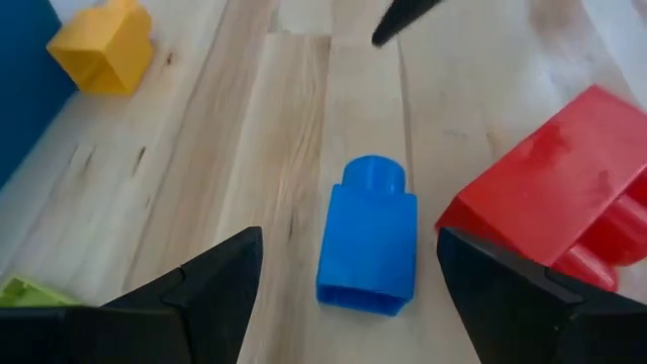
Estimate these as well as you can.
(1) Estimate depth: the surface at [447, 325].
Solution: 12.7cm
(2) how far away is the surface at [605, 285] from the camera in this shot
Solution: 10.9cm
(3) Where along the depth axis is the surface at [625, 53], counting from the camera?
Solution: 20.5cm
